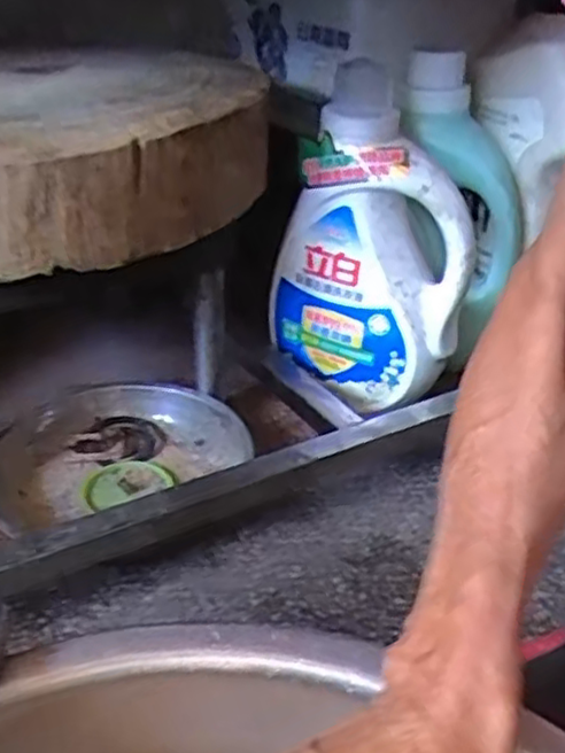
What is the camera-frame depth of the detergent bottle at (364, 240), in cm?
66.6
